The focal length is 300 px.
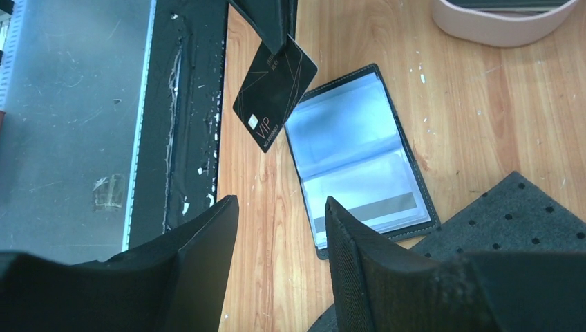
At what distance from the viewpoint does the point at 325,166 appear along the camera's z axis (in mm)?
272

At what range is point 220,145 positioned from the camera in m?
0.332

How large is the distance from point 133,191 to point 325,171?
24.7 centimetres

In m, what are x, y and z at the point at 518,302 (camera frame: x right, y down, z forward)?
(0.023, 0.014, 0.030)

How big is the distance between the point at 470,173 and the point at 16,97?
69.4 centimetres

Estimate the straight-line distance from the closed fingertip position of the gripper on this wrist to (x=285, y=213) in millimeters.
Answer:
141

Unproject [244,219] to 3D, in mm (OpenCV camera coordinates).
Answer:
(-47, 56, 303)

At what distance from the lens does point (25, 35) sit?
547mm

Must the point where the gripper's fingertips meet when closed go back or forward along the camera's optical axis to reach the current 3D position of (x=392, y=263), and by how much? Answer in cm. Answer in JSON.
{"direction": "back", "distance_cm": 8.0}

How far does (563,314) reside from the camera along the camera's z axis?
0.096ft

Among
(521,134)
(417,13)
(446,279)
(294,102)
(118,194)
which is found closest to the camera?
(446,279)

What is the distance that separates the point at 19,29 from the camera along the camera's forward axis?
1.835 ft

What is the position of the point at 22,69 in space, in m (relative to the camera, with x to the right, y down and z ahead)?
(-0.479, -0.169, 0.526)

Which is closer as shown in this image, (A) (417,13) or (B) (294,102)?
(B) (294,102)

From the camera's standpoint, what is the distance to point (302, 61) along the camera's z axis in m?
0.193

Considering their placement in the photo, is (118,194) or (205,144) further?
(118,194)

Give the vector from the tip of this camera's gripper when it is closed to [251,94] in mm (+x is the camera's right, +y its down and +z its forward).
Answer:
(-24, -74, 81)

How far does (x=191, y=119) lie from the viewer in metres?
0.356

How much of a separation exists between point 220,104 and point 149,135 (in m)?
0.105

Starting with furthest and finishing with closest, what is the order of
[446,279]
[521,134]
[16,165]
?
[16,165] → [521,134] → [446,279]

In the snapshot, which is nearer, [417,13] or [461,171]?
[461,171]

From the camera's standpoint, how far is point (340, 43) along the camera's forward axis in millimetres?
300

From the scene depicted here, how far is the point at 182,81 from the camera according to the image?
0.373 m

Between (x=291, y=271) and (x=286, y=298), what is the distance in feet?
0.079

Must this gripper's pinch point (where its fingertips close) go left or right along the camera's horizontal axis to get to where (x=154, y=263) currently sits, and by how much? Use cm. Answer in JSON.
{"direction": "left", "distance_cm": 2.5}

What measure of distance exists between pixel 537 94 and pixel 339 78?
0.158m

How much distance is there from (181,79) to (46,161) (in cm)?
26.5
